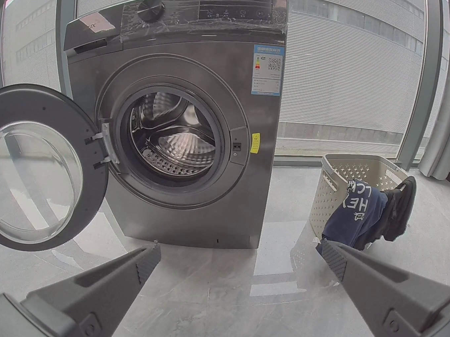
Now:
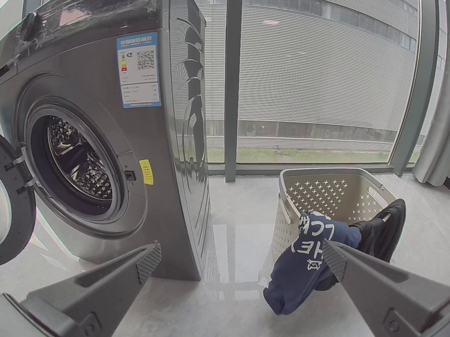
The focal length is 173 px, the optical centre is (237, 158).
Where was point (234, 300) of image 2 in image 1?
[287, 263]
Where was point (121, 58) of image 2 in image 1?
[256, 59]
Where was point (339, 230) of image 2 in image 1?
[374, 192]
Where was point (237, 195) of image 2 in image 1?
[272, 181]
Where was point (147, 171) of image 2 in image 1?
[256, 142]
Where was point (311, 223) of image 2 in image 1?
[356, 184]
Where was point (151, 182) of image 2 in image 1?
[256, 151]
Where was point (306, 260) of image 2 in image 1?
[353, 213]
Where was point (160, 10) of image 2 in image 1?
[286, 33]
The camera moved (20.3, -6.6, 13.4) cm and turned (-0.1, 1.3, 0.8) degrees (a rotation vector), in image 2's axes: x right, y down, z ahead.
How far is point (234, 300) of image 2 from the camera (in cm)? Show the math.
Match in image 1: (287, 263)
Lens distortion: too large to triangulate
Depth ≈ 48.3 cm
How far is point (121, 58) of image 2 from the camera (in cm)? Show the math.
Match in image 1: (256, 59)
Lens distortion: too large to triangulate
Depth ≈ 20.5 cm
